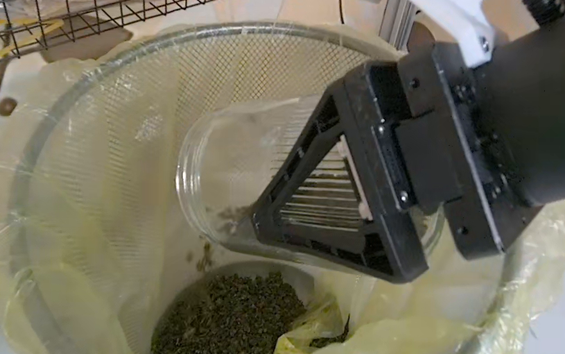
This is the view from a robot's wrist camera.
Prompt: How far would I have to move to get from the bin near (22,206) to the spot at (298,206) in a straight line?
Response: ~0.130 metres

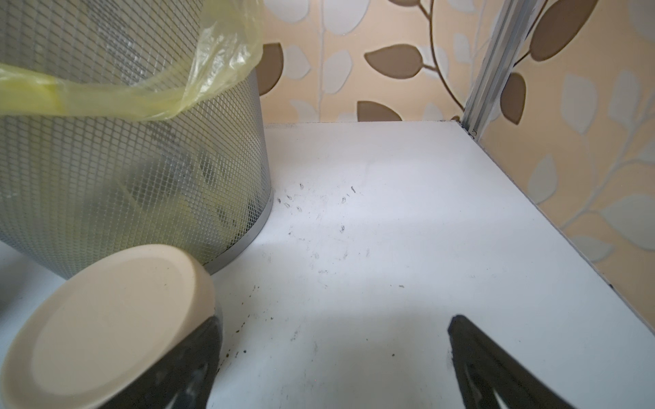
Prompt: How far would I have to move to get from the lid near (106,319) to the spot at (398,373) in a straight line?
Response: ~0.180 metres

